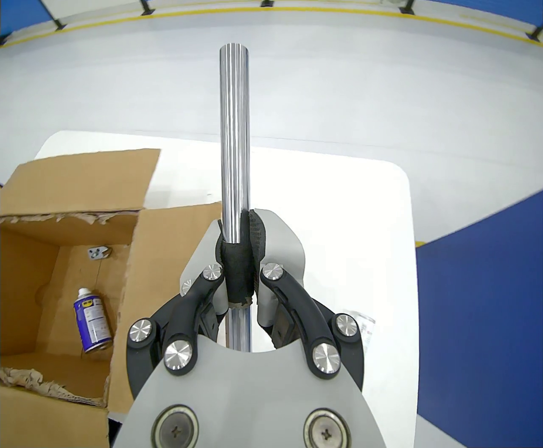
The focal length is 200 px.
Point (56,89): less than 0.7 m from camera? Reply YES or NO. NO.
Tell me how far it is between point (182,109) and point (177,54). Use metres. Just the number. 0.74
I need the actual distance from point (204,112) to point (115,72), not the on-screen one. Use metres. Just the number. 1.10
